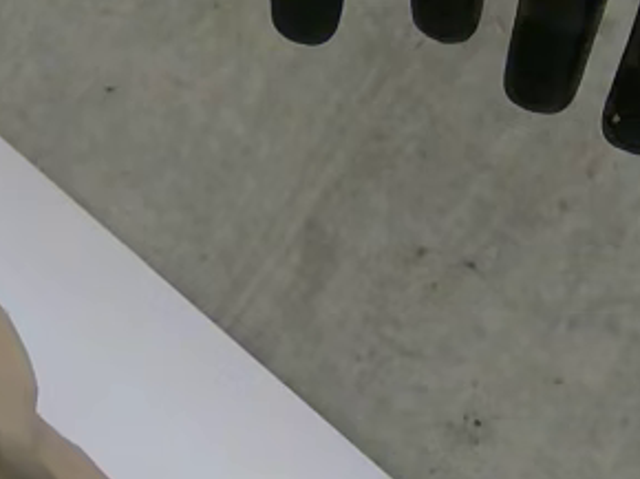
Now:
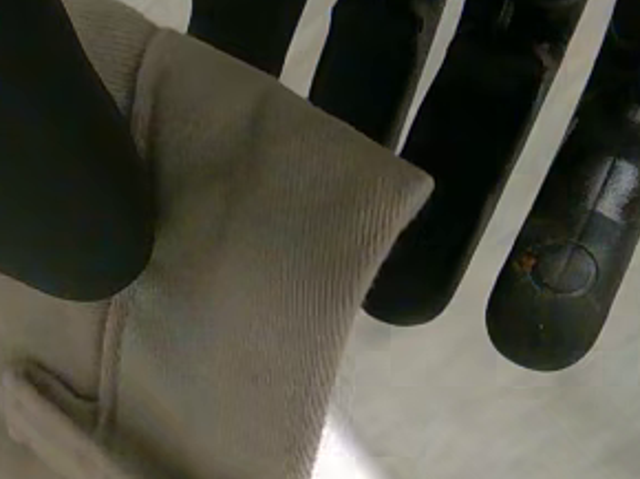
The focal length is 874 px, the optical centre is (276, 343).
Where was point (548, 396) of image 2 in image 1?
out of view
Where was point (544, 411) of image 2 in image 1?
out of view
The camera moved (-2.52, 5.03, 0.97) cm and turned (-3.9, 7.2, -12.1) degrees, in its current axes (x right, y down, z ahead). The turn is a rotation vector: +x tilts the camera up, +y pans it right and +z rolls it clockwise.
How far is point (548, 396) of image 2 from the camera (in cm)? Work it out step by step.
Same point in image 1: out of view, so can't triangulate
Depth by eye: about 62.8 cm
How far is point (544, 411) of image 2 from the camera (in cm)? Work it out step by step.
Same point in image 1: out of view, so can't triangulate
Depth by eye: about 63.0 cm
